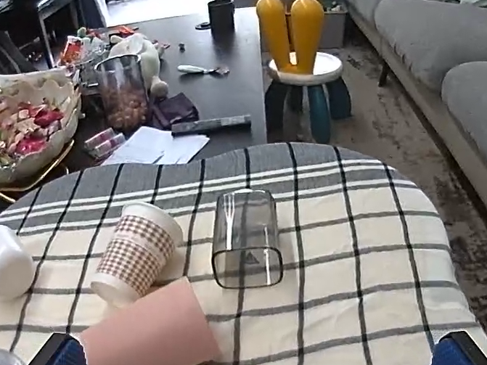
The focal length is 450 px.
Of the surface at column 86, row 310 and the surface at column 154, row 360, the surface at column 86, row 310 is lower.
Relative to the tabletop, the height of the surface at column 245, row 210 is 0.054 m.
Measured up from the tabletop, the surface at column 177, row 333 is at 0.055 m.
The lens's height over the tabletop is 0.337 m.
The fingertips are 0.226 m off the tabletop.
